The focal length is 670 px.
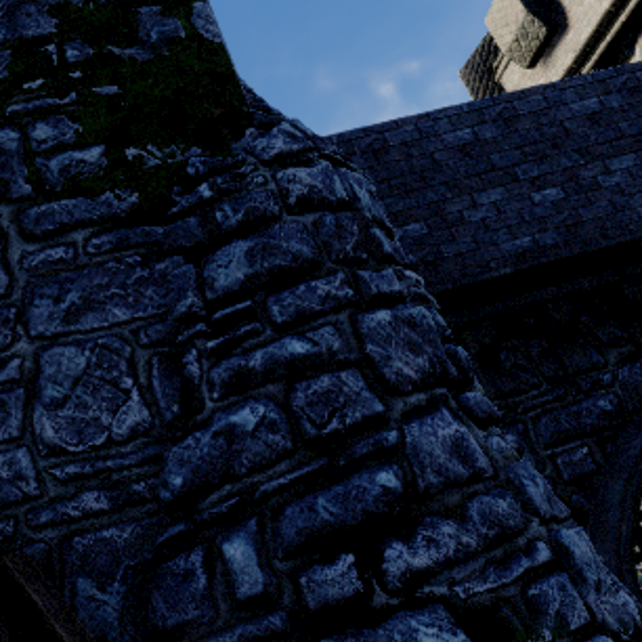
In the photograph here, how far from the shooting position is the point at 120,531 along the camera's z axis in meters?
4.12

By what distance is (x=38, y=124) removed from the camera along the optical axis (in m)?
5.16

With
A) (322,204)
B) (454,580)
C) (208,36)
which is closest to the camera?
(454,580)

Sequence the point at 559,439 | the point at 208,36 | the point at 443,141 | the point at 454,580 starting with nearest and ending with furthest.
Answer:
the point at 454,580, the point at 208,36, the point at 559,439, the point at 443,141

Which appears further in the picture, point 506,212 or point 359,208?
point 506,212

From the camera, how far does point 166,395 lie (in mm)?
4489

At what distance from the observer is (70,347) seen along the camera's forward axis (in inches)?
177

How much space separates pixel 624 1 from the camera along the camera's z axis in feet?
47.2

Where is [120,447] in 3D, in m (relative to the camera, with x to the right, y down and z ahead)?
(-1.33, 0.84, 4.31)

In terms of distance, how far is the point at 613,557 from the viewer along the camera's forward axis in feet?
25.3

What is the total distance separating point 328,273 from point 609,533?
15.9 feet

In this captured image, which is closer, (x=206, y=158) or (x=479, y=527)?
(x=479, y=527)

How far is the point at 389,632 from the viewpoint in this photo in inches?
145

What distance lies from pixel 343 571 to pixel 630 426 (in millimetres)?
5695

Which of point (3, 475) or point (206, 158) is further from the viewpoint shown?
point (206, 158)

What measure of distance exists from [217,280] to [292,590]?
2.08 meters

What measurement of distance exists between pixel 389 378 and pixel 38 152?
3241 millimetres

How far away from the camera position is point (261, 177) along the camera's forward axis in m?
5.22

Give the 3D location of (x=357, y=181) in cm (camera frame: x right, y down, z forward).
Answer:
(27, -116, 565)

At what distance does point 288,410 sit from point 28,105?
335 cm

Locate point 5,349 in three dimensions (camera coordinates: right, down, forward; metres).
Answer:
(-2.22, 0.20, 4.42)

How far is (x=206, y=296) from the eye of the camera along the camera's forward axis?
4710 mm

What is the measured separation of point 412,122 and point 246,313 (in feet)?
18.2
